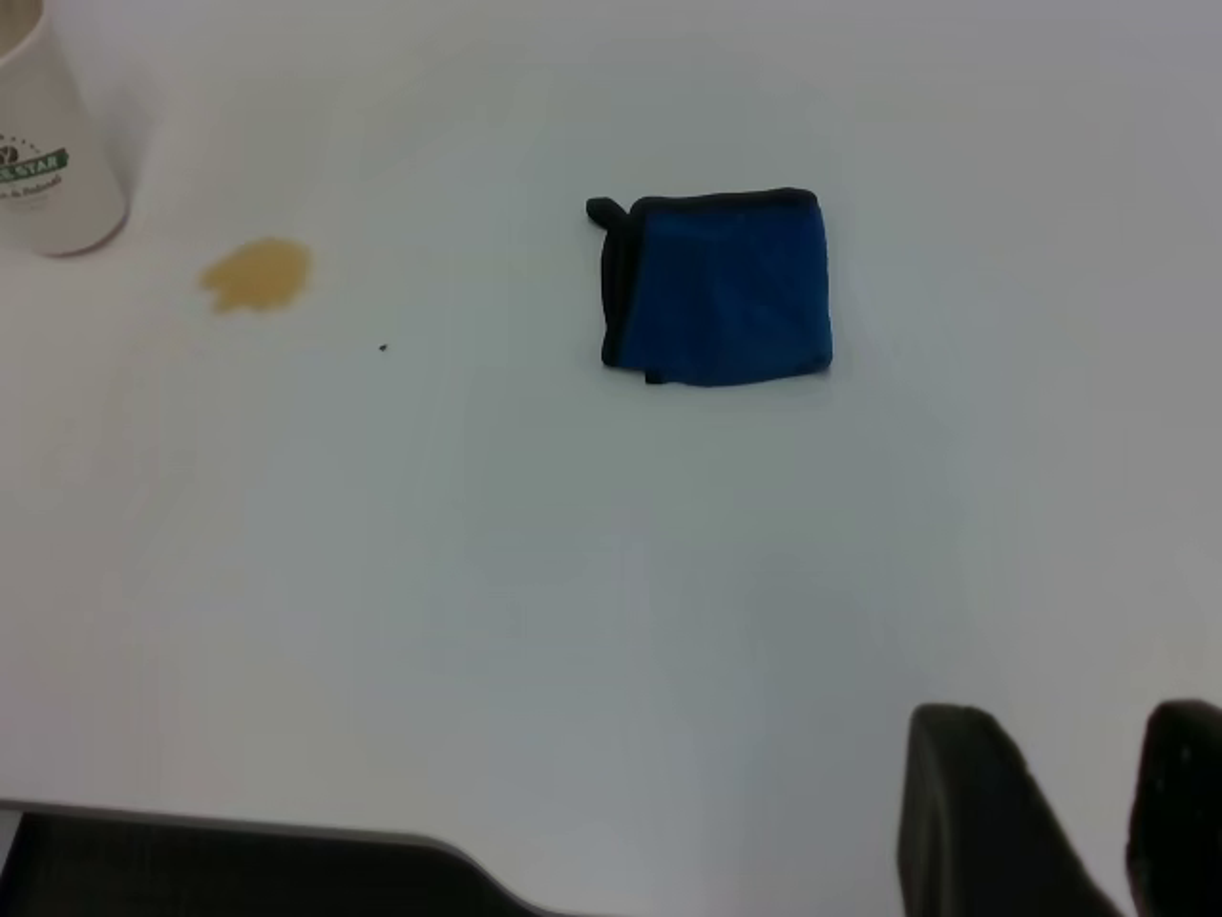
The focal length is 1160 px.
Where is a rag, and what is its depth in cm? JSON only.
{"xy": [726, 289], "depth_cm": 58.7}
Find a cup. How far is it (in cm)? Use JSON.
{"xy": [50, 161], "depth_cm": 55.9}
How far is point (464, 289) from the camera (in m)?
0.606
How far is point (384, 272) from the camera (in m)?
0.614
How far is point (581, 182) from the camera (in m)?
0.640
